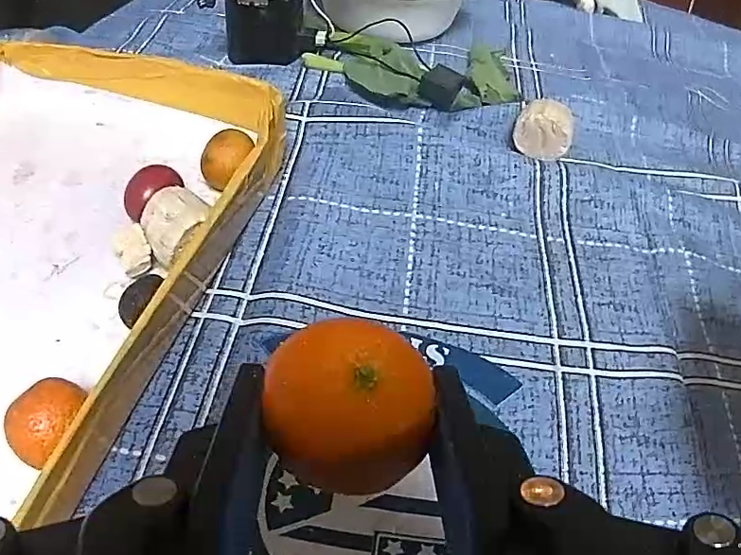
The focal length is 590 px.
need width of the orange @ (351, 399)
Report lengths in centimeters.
3.1 centimeters.
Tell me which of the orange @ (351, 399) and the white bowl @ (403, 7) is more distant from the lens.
The white bowl.
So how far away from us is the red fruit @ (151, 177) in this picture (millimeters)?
269 millimeters.
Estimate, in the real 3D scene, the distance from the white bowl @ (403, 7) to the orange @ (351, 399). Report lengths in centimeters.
37.7 centimeters.
